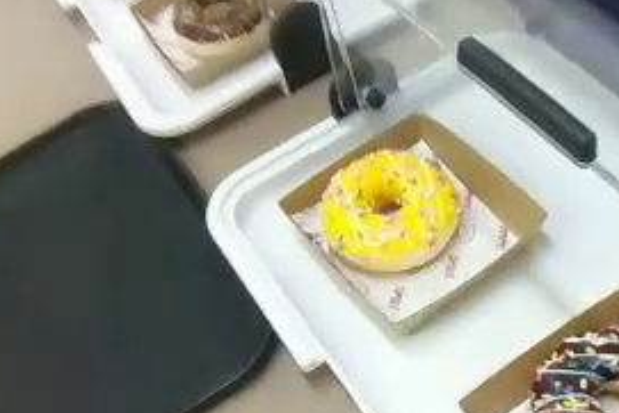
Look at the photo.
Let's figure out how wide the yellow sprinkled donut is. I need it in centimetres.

Roughly 9.3 centimeters.

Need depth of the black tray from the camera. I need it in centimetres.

Roughly 57.3 centimeters.

